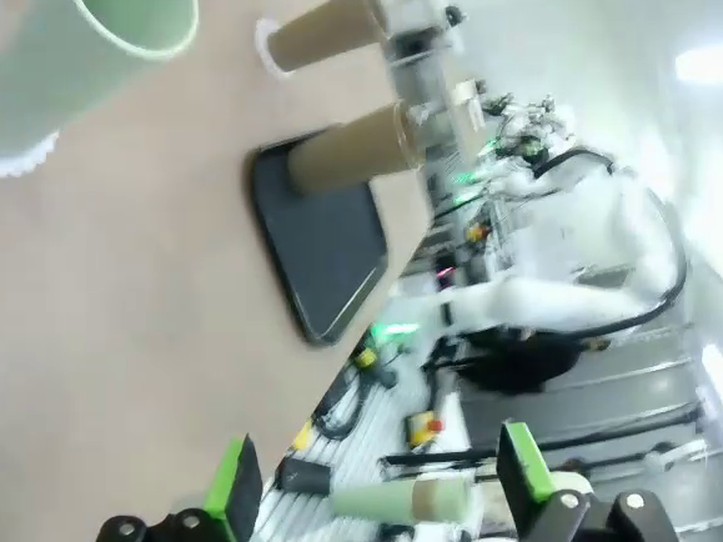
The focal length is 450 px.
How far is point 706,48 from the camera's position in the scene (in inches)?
79.80

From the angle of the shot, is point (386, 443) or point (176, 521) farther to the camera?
point (386, 443)

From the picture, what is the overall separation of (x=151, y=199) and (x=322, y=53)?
32.6 cm

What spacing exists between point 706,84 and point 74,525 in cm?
344.1

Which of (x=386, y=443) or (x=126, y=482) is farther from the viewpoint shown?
(x=386, y=443)

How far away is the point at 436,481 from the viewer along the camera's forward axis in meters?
0.72

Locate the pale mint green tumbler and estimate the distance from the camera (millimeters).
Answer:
[79, 61], 159 millimeters

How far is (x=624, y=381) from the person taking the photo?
3.44 metres

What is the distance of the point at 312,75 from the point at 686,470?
3.33 metres

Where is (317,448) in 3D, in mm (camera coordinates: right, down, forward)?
(-80, 322, 775)

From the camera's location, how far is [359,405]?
936mm

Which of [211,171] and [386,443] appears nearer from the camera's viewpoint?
[211,171]

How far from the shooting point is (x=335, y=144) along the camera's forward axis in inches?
20.93

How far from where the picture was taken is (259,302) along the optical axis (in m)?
0.47

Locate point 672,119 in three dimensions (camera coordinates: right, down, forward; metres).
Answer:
(2.547, -1.256, 2.949)

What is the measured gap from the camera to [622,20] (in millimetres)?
3414

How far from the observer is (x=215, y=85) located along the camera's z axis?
1.500 feet

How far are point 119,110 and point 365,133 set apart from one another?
278mm
